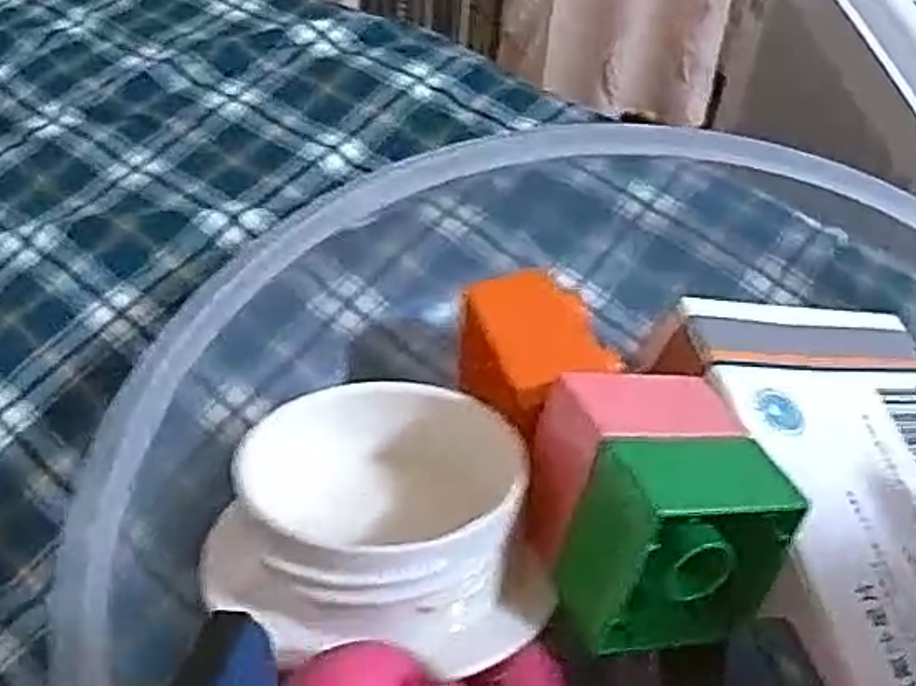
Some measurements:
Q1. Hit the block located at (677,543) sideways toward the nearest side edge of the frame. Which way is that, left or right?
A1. Right.

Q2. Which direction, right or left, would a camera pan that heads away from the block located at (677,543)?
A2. Left.

